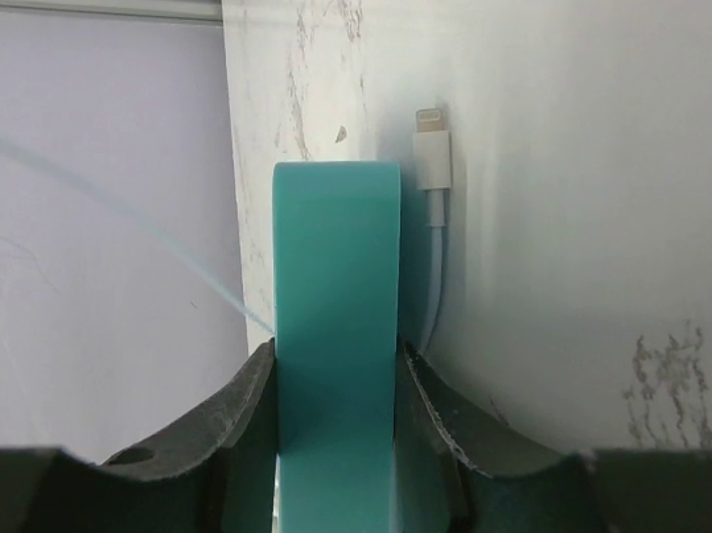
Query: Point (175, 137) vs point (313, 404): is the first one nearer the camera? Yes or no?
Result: No
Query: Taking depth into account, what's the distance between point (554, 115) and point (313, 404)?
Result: Between point (554, 115) and point (313, 404), the distance is 87 mm.
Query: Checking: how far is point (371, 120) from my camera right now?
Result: From the viewpoint of this photo, point (371, 120) is 175 mm away.
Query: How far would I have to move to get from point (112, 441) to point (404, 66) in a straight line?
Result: The segment joining point (112, 441) and point (404, 66) has a length of 498 mm.
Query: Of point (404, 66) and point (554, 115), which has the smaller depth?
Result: Between point (404, 66) and point (554, 115), the one closer to the camera is point (554, 115).
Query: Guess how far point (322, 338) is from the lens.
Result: The depth of point (322, 338) is 128 mm.
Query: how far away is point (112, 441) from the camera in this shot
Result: Point (112, 441) lies at roughly 506 mm from the camera.
